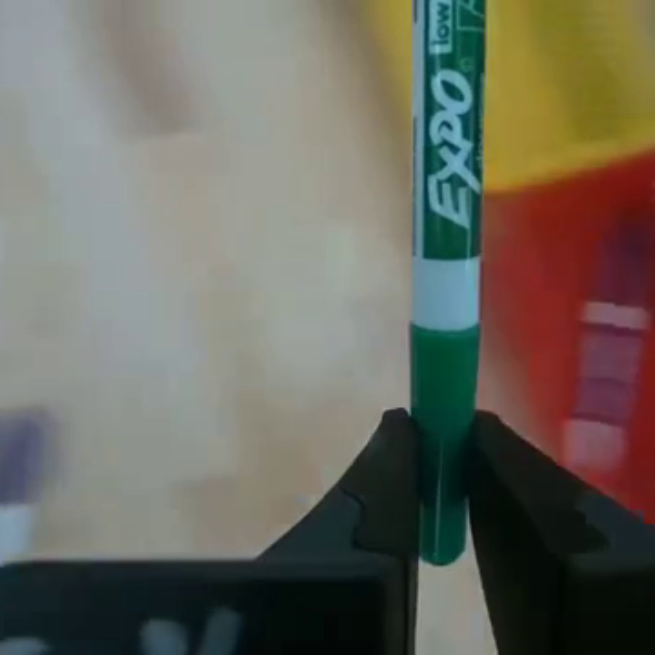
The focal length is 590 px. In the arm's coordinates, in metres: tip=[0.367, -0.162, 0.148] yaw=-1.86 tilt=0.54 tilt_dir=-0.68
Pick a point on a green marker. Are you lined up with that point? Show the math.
Green marker: at (452, 281)
Going straight down, the gripper lands at: (327, 418)
Gap right in the image ≈ -0.006 m, after correcting for the viewing angle (in raw pixels, the point is right of the landing spot)
Gap up in the image ≈ 0.023 m
Image right, in the arm's axes = (cos(yaw), sin(yaw)) = (cos(-1.86), sin(-1.86)) = (-0.285, -0.958)
Image up, in the arm's axes = (-sin(yaw), cos(yaw)) = (0.958, -0.285)
Move = gap right * image right + gap up * image up = -0.006 * (-0.285, -0.958) + 0.023 * (0.958, -0.285) = (0.024, -0.001) m
Target = tip + move = (0.367, -0.162) + (0.024, -0.001) = (0.391, -0.163) m
Length of the move = sqrt(0.024^2 + (-0.001)^2) = 0.024 m
Lined up (within 0.02 m)? 0.024 >= 0.02, so no
